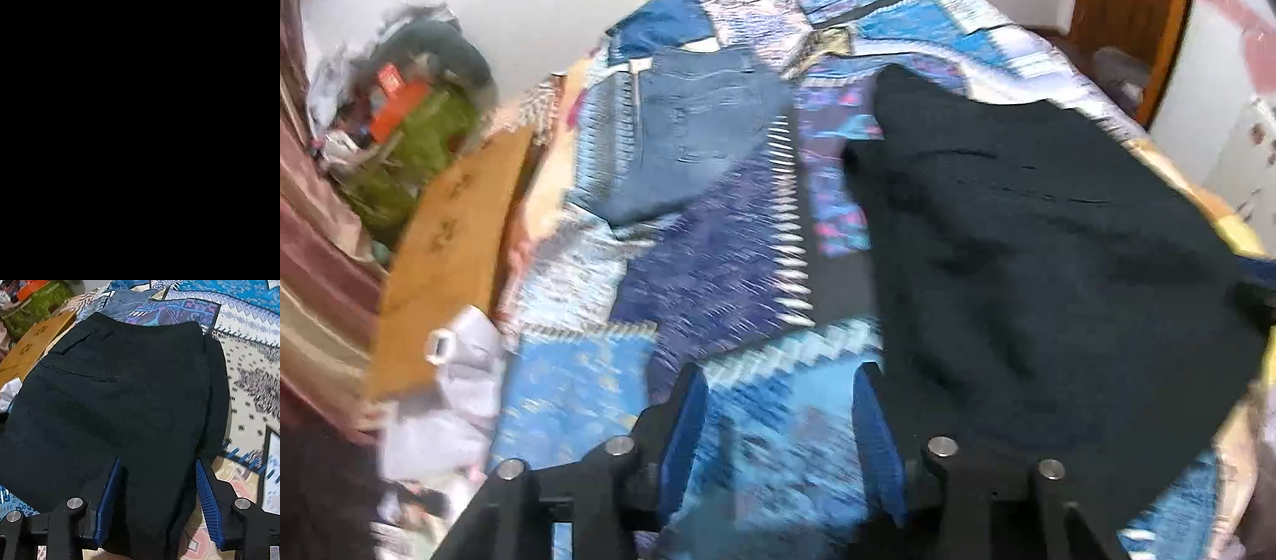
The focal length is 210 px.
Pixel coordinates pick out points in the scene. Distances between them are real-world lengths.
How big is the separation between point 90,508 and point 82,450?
72 mm

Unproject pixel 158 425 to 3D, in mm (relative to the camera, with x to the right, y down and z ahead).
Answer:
(13, 4, 143)

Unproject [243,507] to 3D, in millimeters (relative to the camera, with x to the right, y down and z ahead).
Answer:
(39, 34, 68)

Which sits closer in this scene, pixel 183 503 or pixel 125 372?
pixel 183 503

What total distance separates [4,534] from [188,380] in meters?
0.160

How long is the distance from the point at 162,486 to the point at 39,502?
8.3 cm

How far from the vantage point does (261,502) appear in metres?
0.128

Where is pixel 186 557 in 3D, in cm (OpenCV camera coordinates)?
(2.6, 8.0, 10.1)

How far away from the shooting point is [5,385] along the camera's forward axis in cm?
56.9

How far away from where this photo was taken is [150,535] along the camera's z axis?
99 millimetres

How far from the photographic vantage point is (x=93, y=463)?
0.134m

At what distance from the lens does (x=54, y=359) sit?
0.707 feet

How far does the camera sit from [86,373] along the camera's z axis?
0.193m

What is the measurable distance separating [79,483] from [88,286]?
192.6cm

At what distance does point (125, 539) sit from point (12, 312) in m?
1.937

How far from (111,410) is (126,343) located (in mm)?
102

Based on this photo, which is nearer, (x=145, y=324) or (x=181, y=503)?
(x=181, y=503)

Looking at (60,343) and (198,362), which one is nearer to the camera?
(198,362)

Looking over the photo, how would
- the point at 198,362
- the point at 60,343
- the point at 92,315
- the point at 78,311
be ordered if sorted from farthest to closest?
the point at 78,311
the point at 92,315
the point at 60,343
the point at 198,362

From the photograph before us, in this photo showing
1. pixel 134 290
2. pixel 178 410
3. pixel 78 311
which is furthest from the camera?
pixel 78 311

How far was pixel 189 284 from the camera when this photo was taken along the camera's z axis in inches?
15.64

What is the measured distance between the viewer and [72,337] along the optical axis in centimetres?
24.0

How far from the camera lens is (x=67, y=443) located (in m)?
0.148
